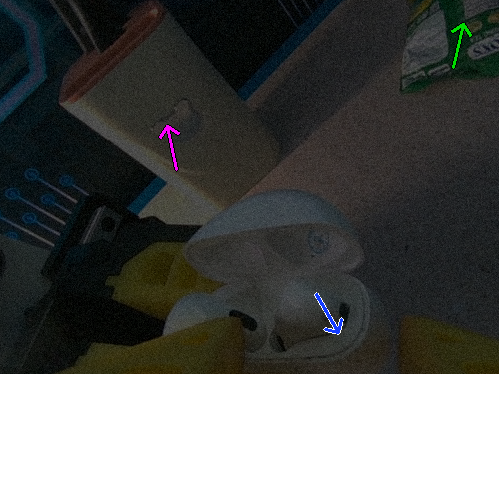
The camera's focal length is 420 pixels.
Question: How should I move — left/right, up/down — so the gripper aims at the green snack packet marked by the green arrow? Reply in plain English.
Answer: You'd go 14.5 centimetres to the right and 3.1 centimetres up.

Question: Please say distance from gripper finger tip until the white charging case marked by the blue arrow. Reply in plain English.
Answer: The white charging case marked by the blue arrow is 0.7 centimetres away.

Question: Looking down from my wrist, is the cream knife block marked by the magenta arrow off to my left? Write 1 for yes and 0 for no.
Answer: 1

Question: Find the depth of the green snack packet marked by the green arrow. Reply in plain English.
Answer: Roughly 40.8 centimetres.

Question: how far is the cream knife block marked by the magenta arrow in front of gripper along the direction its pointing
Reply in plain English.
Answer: Estimated 32.6 centimetres.

